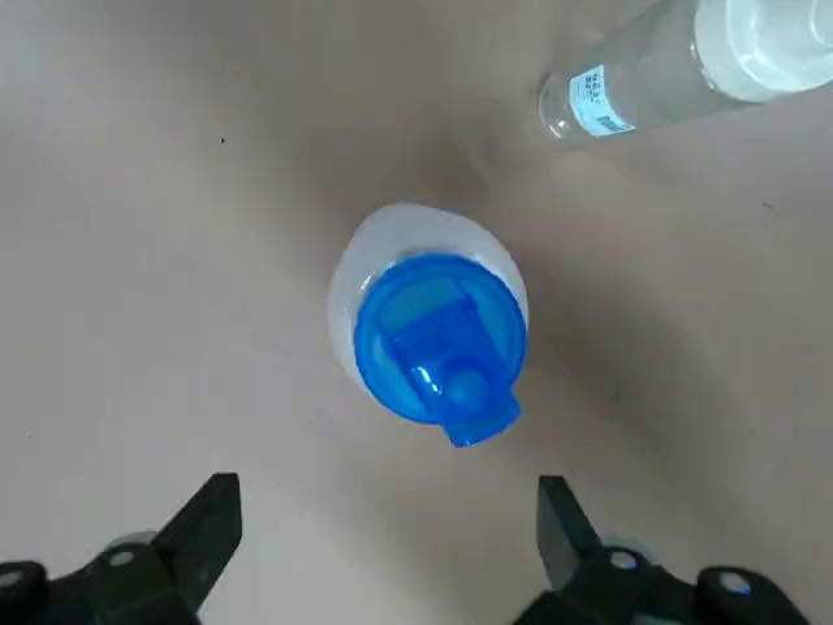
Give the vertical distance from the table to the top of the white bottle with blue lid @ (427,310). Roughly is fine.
26 cm
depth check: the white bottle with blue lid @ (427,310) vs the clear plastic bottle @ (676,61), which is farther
The clear plastic bottle
